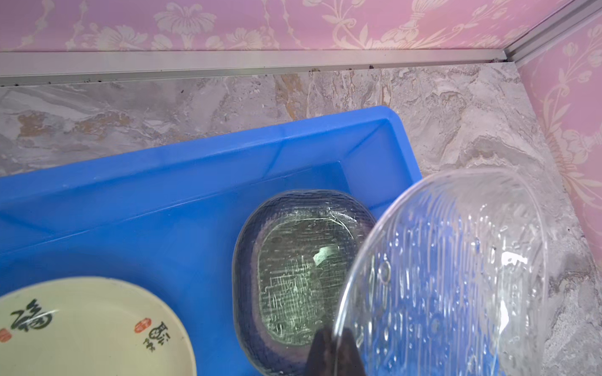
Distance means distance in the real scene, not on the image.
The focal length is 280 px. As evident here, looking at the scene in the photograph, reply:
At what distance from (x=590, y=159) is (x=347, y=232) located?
52.9cm

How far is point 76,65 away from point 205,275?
0.697 ft

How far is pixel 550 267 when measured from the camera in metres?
0.40

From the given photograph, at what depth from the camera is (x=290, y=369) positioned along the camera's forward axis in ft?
0.73

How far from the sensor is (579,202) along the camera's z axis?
486mm

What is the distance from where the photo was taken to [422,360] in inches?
4.92

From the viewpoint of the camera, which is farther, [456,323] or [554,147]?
[554,147]

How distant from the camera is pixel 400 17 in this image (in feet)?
1.14

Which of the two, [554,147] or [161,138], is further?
[554,147]

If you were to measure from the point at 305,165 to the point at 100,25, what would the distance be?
20.6cm

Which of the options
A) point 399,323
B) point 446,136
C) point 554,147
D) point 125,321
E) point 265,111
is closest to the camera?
point 399,323

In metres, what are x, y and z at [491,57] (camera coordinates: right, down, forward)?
(0.366, -0.236, 0.499)

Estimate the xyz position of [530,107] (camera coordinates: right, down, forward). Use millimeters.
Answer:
(426, -140, 475)

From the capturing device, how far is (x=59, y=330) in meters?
0.21

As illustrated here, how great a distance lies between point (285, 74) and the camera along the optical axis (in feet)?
1.07

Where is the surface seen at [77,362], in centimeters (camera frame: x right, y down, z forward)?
(-14.6, 10.8, 21.1)

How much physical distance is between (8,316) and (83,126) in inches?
5.22

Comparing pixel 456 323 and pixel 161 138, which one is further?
pixel 161 138

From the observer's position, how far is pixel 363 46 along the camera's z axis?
0.39 m

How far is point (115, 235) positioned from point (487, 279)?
0.847ft

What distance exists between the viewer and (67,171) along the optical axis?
0.16 meters

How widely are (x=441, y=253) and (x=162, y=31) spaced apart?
0.30m

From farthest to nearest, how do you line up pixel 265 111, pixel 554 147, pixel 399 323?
pixel 554 147, pixel 265 111, pixel 399 323
